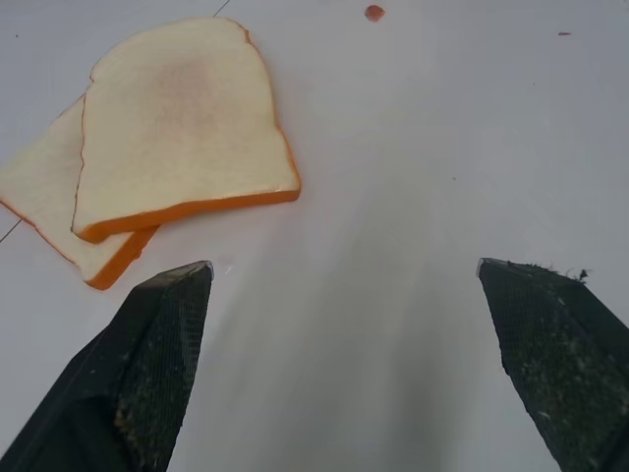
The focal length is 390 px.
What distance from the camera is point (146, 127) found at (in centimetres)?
21.3

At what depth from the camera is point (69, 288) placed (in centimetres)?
19.1

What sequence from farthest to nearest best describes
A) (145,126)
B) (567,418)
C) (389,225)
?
(145,126), (389,225), (567,418)

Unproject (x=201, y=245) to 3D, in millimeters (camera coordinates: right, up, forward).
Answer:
(-55, -3, 194)

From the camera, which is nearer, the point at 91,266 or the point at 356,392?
the point at 356,392

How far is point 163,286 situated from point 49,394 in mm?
25

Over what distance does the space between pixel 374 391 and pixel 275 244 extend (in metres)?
0.080

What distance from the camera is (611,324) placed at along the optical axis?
0.063 metres

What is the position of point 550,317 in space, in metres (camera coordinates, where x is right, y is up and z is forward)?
(0.044, -0.014, 0.071)

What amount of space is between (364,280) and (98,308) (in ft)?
0.414

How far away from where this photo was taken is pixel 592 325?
6.3 cm

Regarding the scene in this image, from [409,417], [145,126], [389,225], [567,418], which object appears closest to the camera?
[567,418]

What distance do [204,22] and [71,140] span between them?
0.110 m

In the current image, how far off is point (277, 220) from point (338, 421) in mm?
95

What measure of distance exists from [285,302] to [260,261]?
25mm

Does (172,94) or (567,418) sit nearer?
(567,418)

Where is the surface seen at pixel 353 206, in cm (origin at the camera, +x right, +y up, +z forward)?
(2.0, 1.7, 19.2)

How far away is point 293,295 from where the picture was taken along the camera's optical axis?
0.572 ft

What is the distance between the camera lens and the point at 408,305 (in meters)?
0.164

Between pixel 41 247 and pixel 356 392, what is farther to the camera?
pixel 41 247

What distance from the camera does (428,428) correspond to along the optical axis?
143 millimetres

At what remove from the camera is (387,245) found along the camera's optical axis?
0.179 metres

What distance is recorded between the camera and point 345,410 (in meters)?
0.149
